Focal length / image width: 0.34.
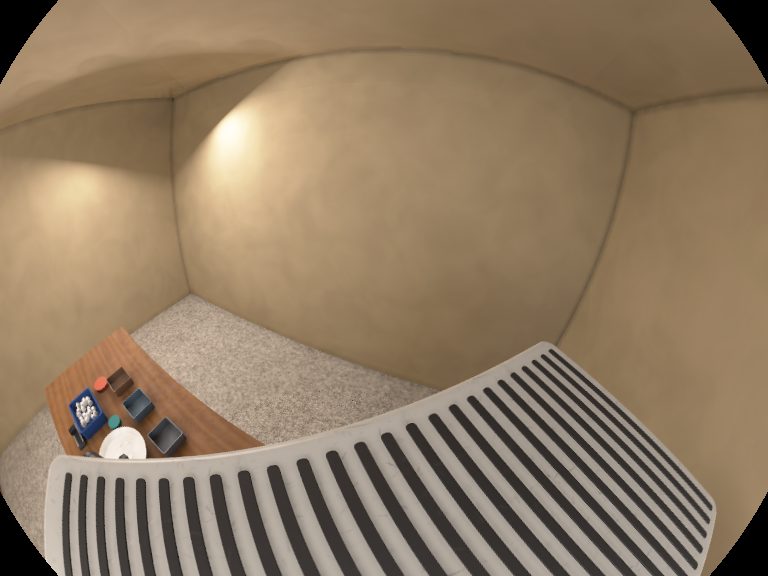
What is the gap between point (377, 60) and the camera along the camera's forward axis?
1.114 meters

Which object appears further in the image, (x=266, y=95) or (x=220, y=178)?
(x=220, y=178)

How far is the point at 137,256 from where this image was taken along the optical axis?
1.841 meters

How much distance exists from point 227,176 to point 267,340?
60.31 inches

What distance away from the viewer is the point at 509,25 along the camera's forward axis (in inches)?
22.26

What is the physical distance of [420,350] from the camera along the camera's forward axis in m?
1.922

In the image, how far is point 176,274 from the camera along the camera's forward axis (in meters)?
2.422

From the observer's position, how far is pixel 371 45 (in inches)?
40.63

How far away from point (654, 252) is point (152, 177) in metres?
3.808

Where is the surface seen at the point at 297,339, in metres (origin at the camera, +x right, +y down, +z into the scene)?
(-0.808, 0.481, 2.325)

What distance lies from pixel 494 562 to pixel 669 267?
118.8cm

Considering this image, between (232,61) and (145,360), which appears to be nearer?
(145,360)

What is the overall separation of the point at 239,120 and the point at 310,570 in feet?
7.617

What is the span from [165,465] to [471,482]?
28.7 centimetres

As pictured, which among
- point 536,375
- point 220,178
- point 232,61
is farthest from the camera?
point 220,178

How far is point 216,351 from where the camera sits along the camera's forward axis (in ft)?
6.665

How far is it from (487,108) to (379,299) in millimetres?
1400

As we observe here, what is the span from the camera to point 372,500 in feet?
0.549

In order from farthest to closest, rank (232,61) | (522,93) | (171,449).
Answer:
1. (232,61)
2. (522,93)
3. (171,449)

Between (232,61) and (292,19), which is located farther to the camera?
(232,61)

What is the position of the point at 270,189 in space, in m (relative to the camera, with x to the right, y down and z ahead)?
(-0.835, -0.725, 1.712)

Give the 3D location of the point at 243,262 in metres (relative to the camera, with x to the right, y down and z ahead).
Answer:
(-1.268, -0.230, 2.127)

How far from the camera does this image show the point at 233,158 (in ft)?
5.532
